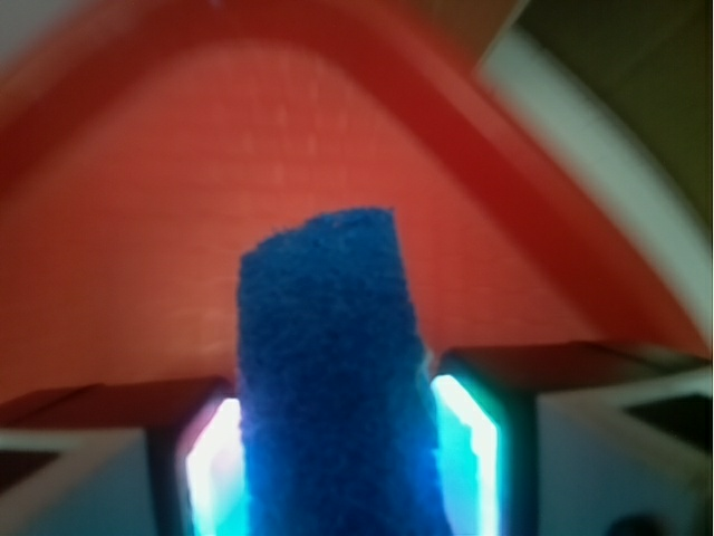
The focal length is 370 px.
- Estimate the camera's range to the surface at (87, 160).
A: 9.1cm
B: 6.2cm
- A
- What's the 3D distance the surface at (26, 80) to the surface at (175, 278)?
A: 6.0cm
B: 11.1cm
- A
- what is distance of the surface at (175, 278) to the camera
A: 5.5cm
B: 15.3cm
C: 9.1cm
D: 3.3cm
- C
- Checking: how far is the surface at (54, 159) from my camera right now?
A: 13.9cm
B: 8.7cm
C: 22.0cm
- B
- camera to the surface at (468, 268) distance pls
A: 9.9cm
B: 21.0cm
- A
